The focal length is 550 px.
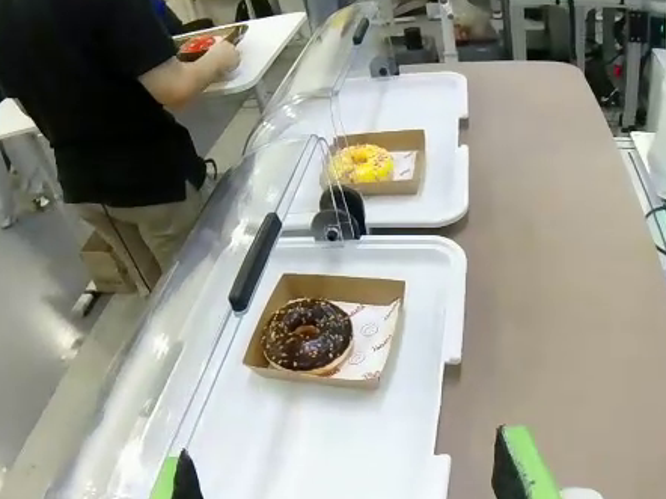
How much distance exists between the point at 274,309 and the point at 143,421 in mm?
279

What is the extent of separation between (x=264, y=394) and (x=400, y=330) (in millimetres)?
151

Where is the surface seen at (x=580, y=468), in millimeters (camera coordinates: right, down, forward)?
(219, 185, 416)

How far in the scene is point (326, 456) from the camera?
1.496ft

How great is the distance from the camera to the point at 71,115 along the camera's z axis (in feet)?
3.122

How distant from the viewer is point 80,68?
0.873 m

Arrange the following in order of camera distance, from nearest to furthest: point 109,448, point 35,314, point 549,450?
point 109,448, point 549,450, point 35,314

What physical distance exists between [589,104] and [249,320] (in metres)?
0.691

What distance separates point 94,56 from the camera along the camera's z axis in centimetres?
87.8

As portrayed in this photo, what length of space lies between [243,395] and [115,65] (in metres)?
0.688

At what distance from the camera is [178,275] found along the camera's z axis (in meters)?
0.437

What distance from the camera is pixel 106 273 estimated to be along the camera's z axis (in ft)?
6.782

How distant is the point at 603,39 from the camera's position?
267.6 centimetres

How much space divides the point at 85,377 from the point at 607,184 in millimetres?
1744

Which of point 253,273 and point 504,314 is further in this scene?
point 504,314

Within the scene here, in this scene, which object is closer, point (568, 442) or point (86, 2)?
point (568, 442)

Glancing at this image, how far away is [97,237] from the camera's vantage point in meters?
2.047

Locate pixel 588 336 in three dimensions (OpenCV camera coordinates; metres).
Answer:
(0.265, 0.085, 0.518)

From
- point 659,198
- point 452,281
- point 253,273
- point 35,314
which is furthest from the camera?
point 35,314

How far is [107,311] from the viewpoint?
6.647 ft

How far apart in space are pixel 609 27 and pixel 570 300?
8.799ft

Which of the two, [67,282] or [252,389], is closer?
[252,389]

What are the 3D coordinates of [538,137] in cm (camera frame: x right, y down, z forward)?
(32.3, -17.8, 80.8)
